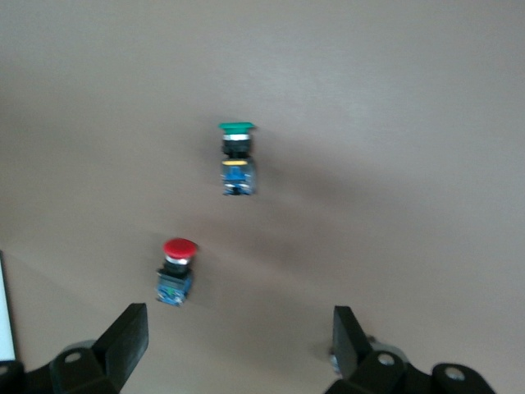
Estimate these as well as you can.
What's the lateral misalignment of the red button located at [179, 265] relative to the jaws? A rough figure will do.
=> Left 9cm
How far into the scene is the red button located at [179, 265], counting from the camera? A rough figure will do.
=> Approx. 38cm
